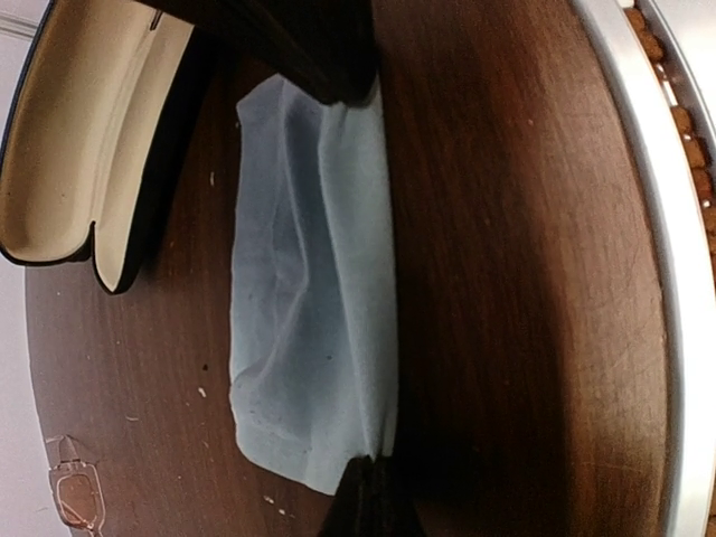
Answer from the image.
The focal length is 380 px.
[request] From the camera's point of view, is pixel (261, 467) or pixel (469, 425) farther away?
A) pixel (469, 425)
B) pixel (261, 467)
[reply] B
[request] How far into the scene is pixel (324, 138), counting from the camera?
A) 2 in
B) 4 in
[reply] B
[request] What's the length of the vector from pixel (255, 480) to pixel (509, 467)?
A) 4 in
B) 7 in
[reply] A
[request] Quick one: depth of pixel (509, 467)?
A) 3 in
B) 6 in
[reply] A
[request] Please report the distance between the lens and pixel (446, 168).
A) 6 in
B) 2 in
C) 11 in
D) 3 in
[reply] D
[request] What depth does the camera see pixel (255, 480) at?
A) 3 in
B) 5 in
C) 2 in
D) 1 in
[reply] B
